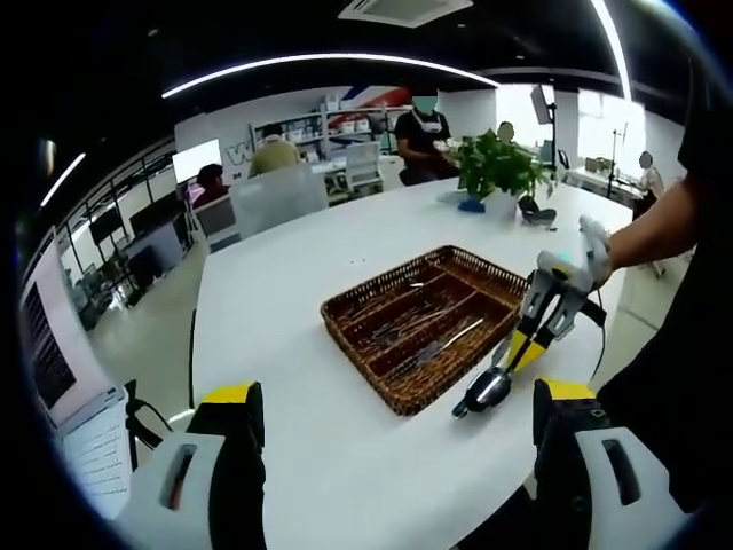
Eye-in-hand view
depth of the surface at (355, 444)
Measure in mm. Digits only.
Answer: 264
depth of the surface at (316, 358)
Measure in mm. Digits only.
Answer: 391
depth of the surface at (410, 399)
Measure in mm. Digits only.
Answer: 271
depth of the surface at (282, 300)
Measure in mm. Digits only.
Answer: 535
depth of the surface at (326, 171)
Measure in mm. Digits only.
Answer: 2640
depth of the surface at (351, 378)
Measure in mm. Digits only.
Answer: 354
